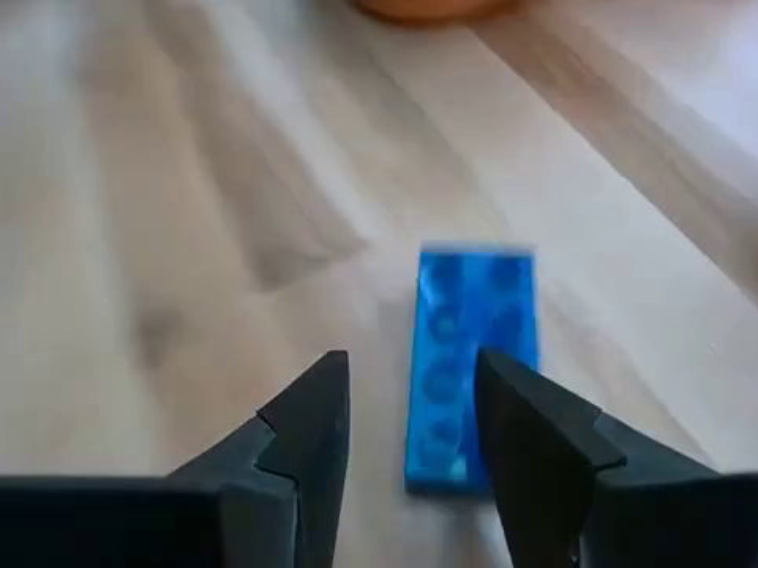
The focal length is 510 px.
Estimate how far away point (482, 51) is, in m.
0.23
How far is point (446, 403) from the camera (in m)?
0.12
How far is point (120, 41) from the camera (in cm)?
25.8
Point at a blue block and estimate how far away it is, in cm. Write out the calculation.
Position in the image: (476, 283)
Edge pixels: (465, 495), (482, 249)
Span in the image = √((482 − 465)² + (495 − 249)²) = 247 px
Real span ≈ 6.4 cm
Depth = focal length × real span / span in the image = 510 × 6.4 / 247 = 13.2 cm
